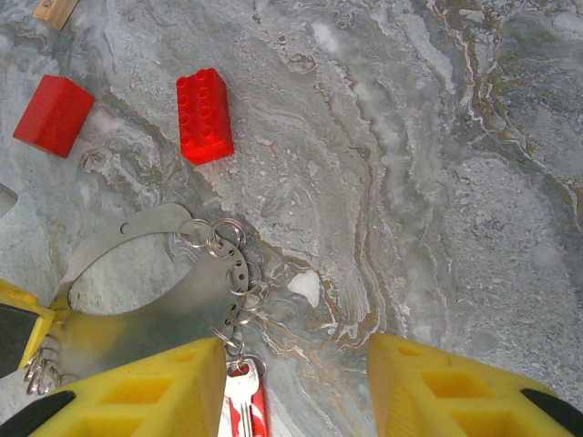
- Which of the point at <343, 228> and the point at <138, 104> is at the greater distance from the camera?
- I think the point at <138, 104>.
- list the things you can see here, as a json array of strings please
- ["red toy brick with studs", "plain red block", "curved metal plate with rings along its edge", "silver key", "red and white item under the key", "wooden piece", "yellow gripper fingers", "grey marbled surface"]
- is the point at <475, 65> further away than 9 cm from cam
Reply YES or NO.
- YES
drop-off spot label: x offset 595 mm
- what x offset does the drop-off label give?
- 595 mm
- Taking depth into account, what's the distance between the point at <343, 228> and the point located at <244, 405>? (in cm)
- Around 11.7 cm.
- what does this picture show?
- a yellow gripper over a grey marbled surface with a couple of red blocks, a curved metal plate with rings on it and a silver key.
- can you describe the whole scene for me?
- it's a view down onto a grey marbled surface with brown veins, with yellow gripper fingers at the bottom. two red blocks sit towards the upper left, and below them is a curved metal plate with lots of small rings along its edge. a silver key lies near the bottom on something red and white, and the right side is mostly clear.
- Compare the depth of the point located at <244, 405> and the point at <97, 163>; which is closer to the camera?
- The point located at <244, 405> sits closer.
